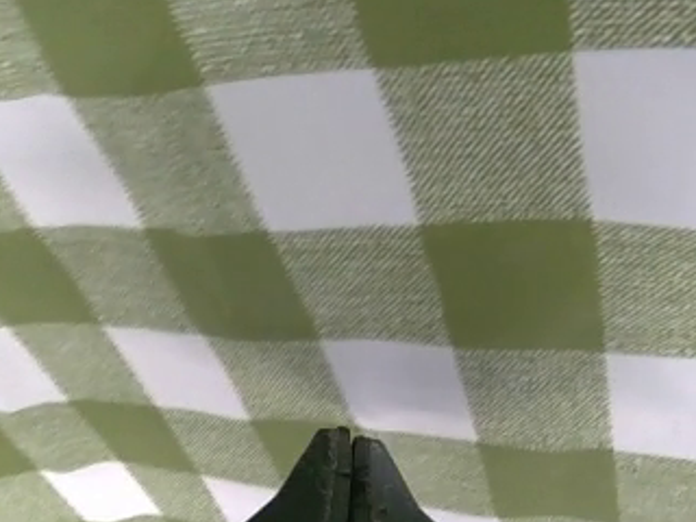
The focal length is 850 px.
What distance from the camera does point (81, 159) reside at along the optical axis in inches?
5.59

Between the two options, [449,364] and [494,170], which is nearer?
[494,170]

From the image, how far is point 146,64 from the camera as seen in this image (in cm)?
12.5

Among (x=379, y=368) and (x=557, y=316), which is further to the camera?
(x=379, y=368)

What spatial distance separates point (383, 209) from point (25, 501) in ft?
0.53

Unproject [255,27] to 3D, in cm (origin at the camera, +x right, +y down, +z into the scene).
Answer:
(-1.2, -3.0, 11.5)

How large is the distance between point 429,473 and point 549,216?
0.132 feet

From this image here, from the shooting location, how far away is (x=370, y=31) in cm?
11.0

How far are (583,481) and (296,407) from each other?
0.06 metres

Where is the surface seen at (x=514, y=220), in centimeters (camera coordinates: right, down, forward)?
(2.4, -0.6, 12.3)

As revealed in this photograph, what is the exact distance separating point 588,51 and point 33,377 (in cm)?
14.8

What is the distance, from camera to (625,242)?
0.388ft

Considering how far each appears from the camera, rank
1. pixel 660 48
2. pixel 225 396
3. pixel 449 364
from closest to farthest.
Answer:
1. pixel 660 48
2. pixel 449 364
3. pixel 225 396

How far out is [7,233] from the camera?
16.1 centimetres

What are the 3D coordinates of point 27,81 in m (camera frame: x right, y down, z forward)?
(-0.049, -0.027, 0.134)

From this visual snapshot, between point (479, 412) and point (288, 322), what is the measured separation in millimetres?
39

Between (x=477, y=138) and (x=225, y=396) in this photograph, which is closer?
(x=477, y=138)

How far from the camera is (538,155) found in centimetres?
11.4

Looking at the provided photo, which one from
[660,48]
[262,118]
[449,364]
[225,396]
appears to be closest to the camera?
[660,48]

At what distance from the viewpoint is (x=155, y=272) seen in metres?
0.16

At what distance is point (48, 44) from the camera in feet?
0.42

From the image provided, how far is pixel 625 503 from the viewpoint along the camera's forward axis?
0.531ft

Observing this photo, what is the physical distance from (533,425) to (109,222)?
84mm
